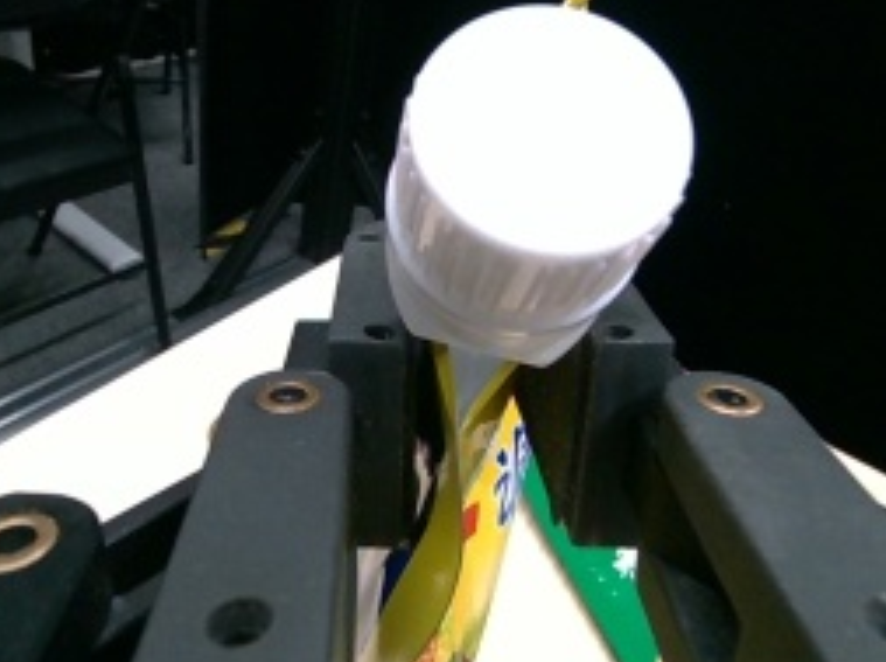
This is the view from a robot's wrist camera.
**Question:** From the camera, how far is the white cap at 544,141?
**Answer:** approx. 3 in

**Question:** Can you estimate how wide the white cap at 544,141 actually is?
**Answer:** approx. 1 in

